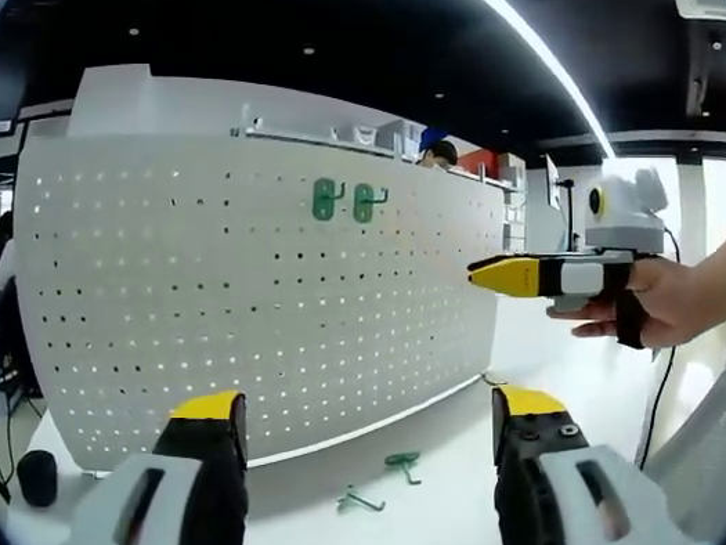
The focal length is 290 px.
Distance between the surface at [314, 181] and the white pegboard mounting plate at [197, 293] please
16.3 cm.
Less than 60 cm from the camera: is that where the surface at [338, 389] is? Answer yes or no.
Yes.
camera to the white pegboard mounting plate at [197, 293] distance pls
24.1 cm.
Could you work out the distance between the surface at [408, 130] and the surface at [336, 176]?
290.4 cm.
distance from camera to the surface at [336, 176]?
30.5 cm.
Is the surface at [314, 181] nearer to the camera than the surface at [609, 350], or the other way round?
The surface at [314, 181].
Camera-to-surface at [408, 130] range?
280.5 cm.
